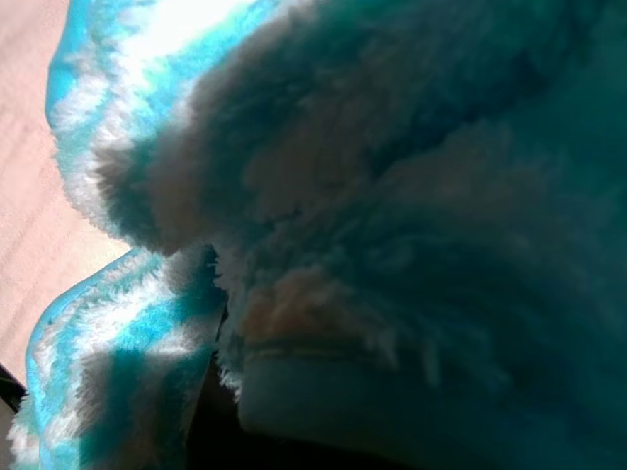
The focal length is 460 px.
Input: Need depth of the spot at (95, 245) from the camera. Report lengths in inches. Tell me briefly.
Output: In camera coordinates, the spot at (95, 245) has a depth of 5.7 inches.
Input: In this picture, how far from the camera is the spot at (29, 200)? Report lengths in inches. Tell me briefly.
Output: Along the camera's viewing axis, the spot at (29, 200) is 5.7 inches out.
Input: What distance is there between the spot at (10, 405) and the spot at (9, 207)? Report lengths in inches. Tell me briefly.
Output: distance from the spot at (10, 405) to the spot at (9, 207) is roughly 7.6 inches
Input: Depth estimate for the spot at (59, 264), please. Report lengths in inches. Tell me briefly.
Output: In this image, the depth of the spot at (59, 264) is roughly 5.8 inches.
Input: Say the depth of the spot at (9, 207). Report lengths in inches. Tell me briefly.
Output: Seen from the camera, the spot at (9, 207) lies at a depth of 5.7 inches.
